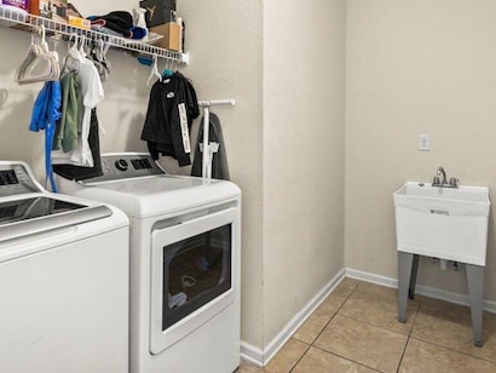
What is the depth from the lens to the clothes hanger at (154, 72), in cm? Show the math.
Edge pixels: (156, 55), (149, 85)
Actual size across the view ≈ 17.8 cm
Apparent size = √((156 − 149)² + (85 − 55)²) = 31 px
Focal length ≈ 360 px
Depth = focal length × actual size / apparent size = 360 × 17.8 / 31 = 206.7 cm
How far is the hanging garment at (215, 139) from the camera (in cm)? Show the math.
Edge pixels: (218, 118), (211, 177)
Actual size across the view ≈ 34.1 cm
Apparent size = √((218 − 211)² + (177 − 118)²) = 59 px
Depth = focal length × actual size / apparent size = 360 × 34.1 / 59 = 208.1 cm
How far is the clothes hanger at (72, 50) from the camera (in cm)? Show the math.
Edge pixels: (77, 36), (69, 70)
Actual size across the view ≈ 15.6 cm
Apparent size = √((77 − 69)² + (70 − 36)²) = 35 px
Depth = focal length × actual size / apparent size = 360 × 15.6 / 35 = 160.5 cm
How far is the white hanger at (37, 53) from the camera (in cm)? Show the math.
Edge pixels: (41, 28), (41, 82)
Actual size across the view ≈ 23.8 cm
Apparent size = 82 − 28 = 54 px
Depth = focal length × actual size / apparent size = 360 × 23.8 / 54 = 158.7 cm
